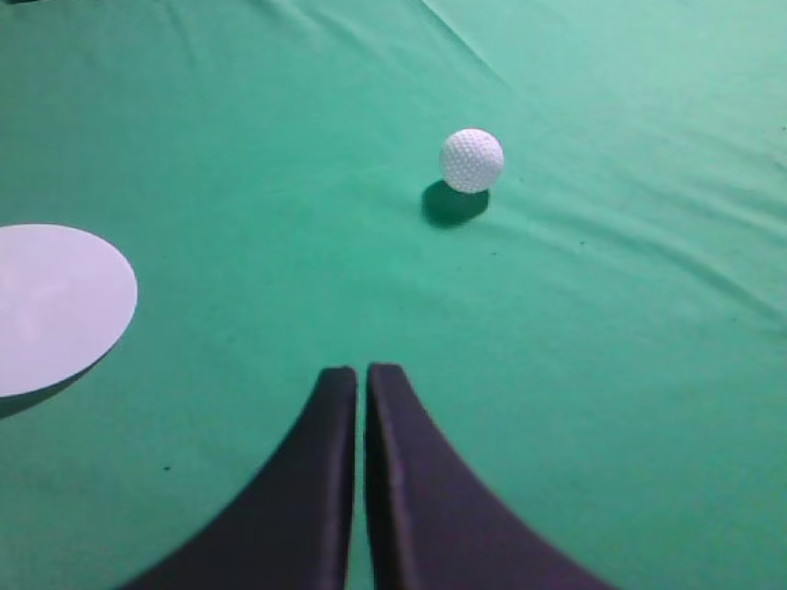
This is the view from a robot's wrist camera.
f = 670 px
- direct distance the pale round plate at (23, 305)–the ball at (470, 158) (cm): 26
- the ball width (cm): 4
